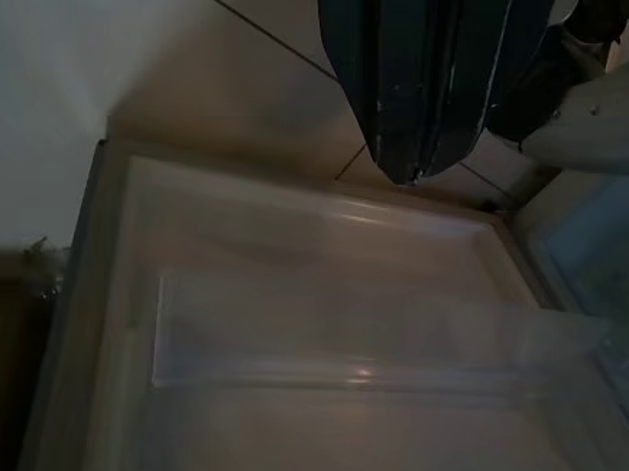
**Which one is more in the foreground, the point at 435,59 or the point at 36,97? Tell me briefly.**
The nearer one is the point at 435,59.

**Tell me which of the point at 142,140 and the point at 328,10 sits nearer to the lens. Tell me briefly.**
The point at 328,10, I think.

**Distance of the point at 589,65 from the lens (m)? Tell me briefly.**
Approximately 0.421 m.

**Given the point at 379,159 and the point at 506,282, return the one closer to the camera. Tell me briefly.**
Going with the point at 379,159.

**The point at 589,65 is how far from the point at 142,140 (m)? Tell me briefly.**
My estimate is 0.458 m.

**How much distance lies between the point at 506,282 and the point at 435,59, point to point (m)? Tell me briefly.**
They're about 0.672 m apart.

